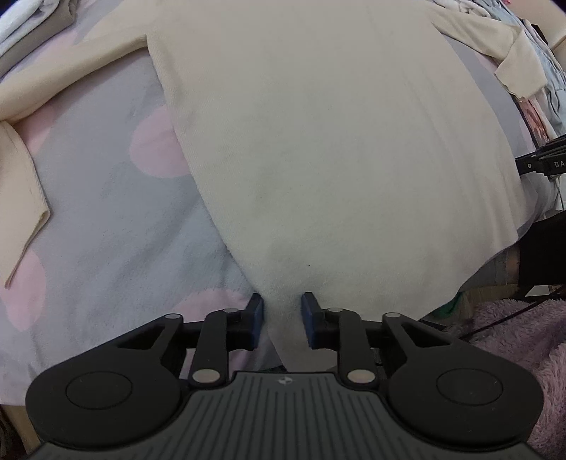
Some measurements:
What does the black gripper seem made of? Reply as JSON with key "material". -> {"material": "plastic"}
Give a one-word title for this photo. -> Laundry
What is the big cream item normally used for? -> Wearing as clothing
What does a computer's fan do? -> It moves air through the computer to keep its parts from overheating.
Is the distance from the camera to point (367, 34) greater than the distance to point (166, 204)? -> Yes
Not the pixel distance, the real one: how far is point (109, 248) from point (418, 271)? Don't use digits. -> Nine inches
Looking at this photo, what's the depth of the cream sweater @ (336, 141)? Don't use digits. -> Seven inches
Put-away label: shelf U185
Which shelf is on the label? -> Shelf U185
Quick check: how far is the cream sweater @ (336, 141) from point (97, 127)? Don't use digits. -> Eight inches
